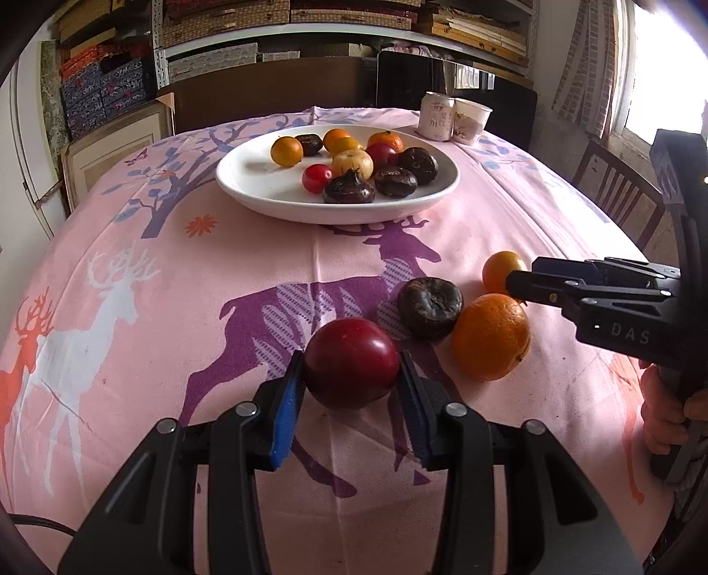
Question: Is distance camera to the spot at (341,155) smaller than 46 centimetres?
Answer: yes

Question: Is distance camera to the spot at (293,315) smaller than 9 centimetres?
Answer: no

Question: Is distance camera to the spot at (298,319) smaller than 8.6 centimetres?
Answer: no

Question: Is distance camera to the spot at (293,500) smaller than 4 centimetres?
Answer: no

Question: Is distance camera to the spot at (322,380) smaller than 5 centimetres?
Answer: no

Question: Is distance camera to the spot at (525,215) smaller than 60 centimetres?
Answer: yes

